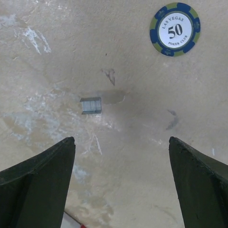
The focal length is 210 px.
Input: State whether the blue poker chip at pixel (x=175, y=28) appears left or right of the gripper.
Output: Right.
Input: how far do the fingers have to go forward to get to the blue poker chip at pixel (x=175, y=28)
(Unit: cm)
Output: About 7.9 cm.
